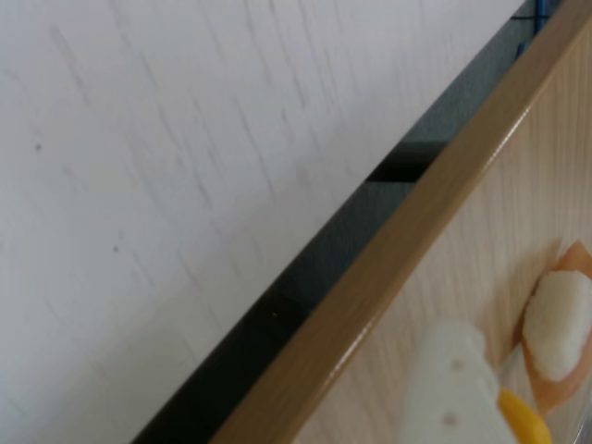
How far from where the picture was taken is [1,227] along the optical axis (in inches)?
4.81
